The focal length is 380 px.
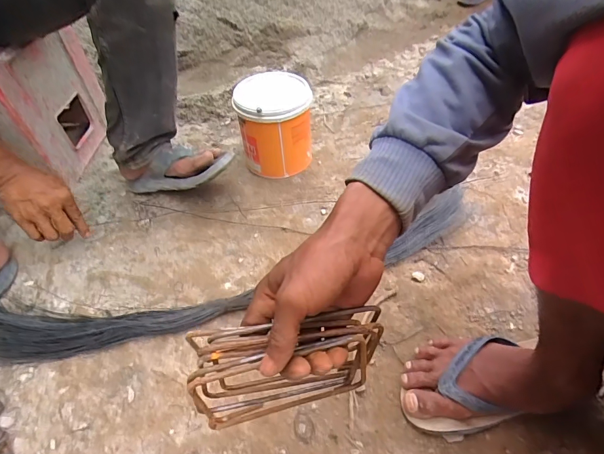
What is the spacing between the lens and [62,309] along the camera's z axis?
638 millimetres

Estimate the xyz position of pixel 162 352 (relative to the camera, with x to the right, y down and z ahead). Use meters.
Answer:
(-0.212, 0.190, 0.569)

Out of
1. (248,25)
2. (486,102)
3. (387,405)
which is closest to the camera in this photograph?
(486,102)

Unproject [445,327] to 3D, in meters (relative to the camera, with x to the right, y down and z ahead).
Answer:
(0.213, 0.148, 0.557)

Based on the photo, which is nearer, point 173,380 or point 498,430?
point 498,430

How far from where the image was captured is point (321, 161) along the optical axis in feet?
2.859

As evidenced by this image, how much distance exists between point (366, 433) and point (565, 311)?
0.275 m

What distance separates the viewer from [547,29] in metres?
0.233

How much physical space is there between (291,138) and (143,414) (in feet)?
1.810

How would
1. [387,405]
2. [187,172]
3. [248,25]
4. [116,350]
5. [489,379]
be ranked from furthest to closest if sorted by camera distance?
[248,25] → [187,172] → [116,350] → [387,405] → [489,379]

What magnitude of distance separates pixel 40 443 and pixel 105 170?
0.606 metres

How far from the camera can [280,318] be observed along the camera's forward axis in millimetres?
265

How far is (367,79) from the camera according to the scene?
3.764 feet

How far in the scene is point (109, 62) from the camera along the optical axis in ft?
2.012

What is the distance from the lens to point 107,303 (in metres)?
0.641

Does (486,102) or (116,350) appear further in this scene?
(116,350)

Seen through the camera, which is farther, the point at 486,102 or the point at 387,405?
the point at 387,405

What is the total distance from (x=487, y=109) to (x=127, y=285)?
0.608 meters

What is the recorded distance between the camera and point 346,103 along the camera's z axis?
1.041 metres

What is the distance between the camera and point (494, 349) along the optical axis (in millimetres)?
484

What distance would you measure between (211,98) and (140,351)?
723mm

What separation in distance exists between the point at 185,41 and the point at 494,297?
1109 mm

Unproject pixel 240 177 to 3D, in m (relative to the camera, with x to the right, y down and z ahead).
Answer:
(-0.143, -0.114, 0.865)
